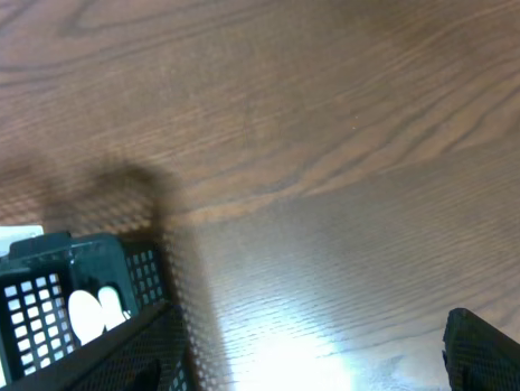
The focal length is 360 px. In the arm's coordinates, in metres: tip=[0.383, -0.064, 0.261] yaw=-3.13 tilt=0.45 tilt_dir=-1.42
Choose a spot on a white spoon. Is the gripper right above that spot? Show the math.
White spoon: pixel (84, 307)
Going straight down, the gripper lands at: (329, 238)
Offset right in the image ≈ -0.248 m
Offset up in the image ≈ -0.072 m
Image right, in the arm's axes = (cos(yaw), sin(yaw)) = (cos(-3.13), sin(-3.13)) = (-1.000, -0.012)
Image up, in the arm's axes = (-sin(yaw), cos(yaw)) = (0.012, -1.000)
Move = offset right × image right + offset up × image up = -0.248 × (-1.000, -0.012) + (-0.072) × (0.012, -1.000) = (0.247, 0.075) m
New position = tip + move = (0.383, -0.064) + (0.247, 0.075) = (0.630, 0.011) m
Distance to move = √(0.247² + 0.075²) = 0.258 m
Lined up (within 0.02 m)? 0.258 ≥ 0.02, so no
